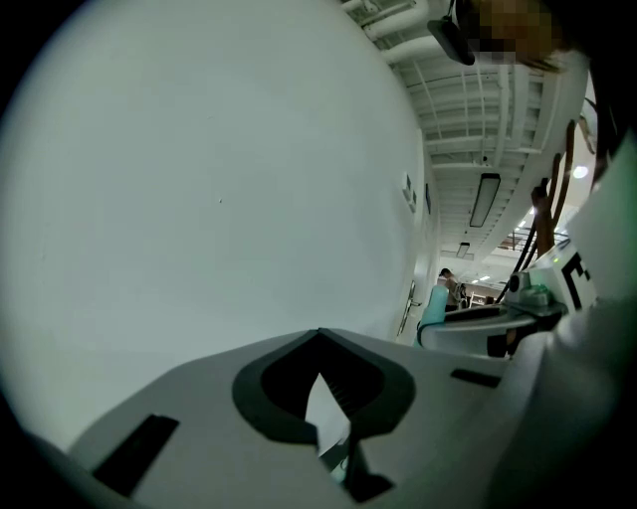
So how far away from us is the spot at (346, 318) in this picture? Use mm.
303

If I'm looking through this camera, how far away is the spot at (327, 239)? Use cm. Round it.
23

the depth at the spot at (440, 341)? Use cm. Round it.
10

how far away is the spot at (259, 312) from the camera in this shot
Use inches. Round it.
6

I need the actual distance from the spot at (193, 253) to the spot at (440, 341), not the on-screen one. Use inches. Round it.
9

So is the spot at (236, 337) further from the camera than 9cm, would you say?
Yep

